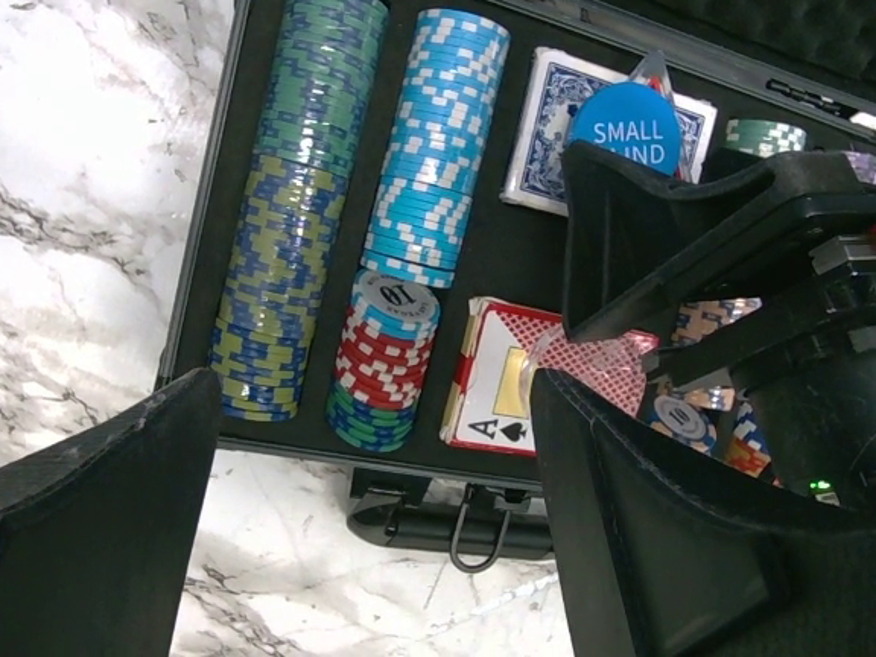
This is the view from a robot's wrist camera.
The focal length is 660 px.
For alignment with the case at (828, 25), would you move the gripper left or right?
[A] right
[B] left
Answer: A
How far away along the pointing direction is the case from the gripper fingertips?
[A] 4.0 centimetres
[B] 21.4 centimetres
[C] 12.2 centimetres
[D] 6.9 centimetres
Answer: B
